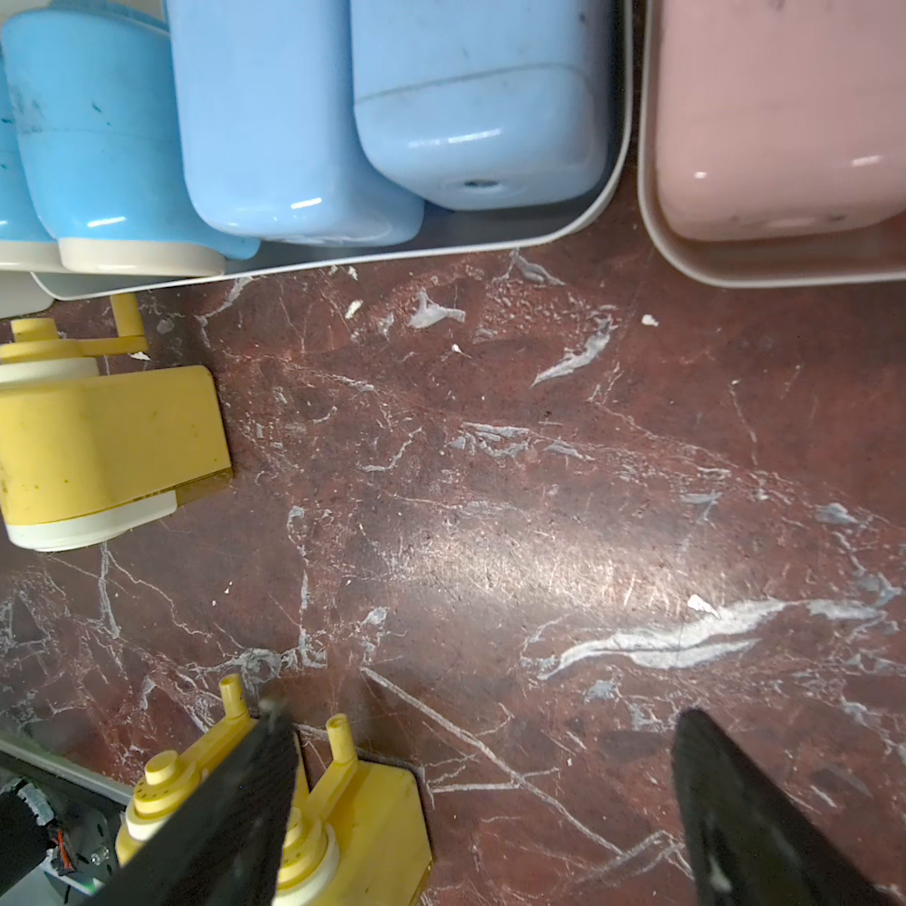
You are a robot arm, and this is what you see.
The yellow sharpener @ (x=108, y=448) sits 201 millimetres from the gripper's fingertips.
